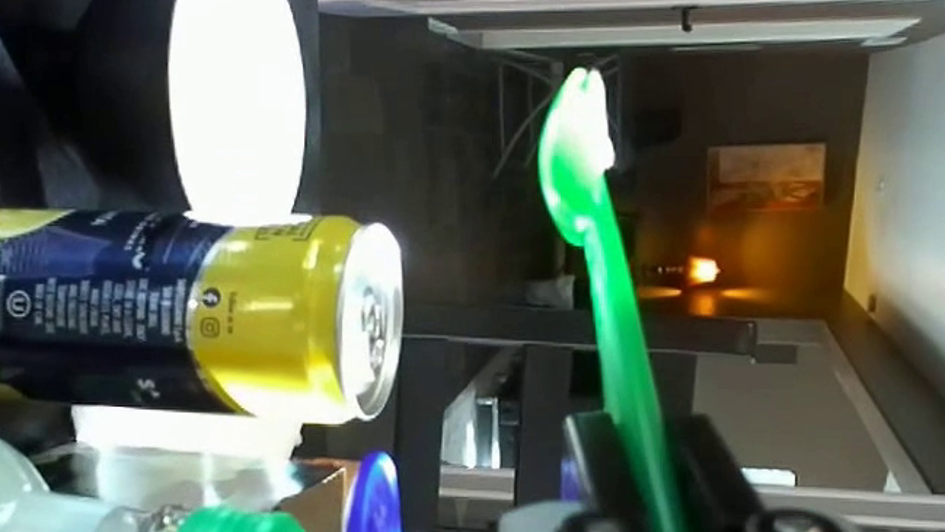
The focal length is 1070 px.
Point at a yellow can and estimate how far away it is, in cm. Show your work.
Position in the image: (91, 308)
Opposite edges: (133, 406), (137, 212)
Apparent size = √((137 − 133)² + (406 − 212)²) = 194 px
Physical size ≈ 5.3 cm
Depth = focal length × physical size / apparent size = 1070 × 5.3 / 194 = 29.2 cm
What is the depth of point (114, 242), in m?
0.289
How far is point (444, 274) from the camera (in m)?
4.268
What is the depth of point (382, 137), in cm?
333.6
